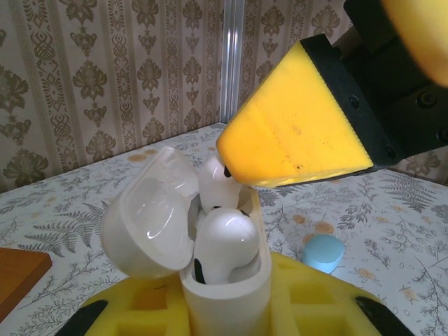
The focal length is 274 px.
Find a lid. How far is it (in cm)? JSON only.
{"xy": [150, 218], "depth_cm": 5.8}
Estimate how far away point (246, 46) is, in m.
0.784
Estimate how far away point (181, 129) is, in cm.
76.1
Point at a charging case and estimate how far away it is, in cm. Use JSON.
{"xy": [231, 277], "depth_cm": 6.0}
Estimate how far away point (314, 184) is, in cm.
52.6
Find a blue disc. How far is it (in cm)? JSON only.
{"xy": [323, 253], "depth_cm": 32.7}
